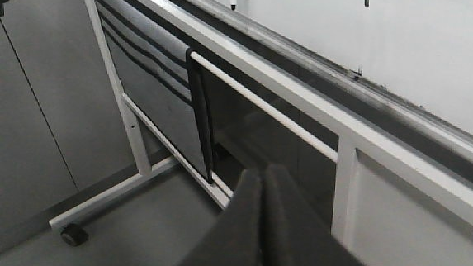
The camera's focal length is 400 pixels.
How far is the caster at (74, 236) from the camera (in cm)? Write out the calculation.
True size ≈ 6.6 cm
Edges: (65, 227), (81, 243)
Size in pixels = √((81 - 65)² + (243 - 227)²) = 23 px
Depth = focal length × true size / size in pixels = 400 × 6.6 / 23 = 114.8 cm
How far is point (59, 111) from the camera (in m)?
1.04
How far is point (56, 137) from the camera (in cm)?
107.5
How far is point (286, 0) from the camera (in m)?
0.37
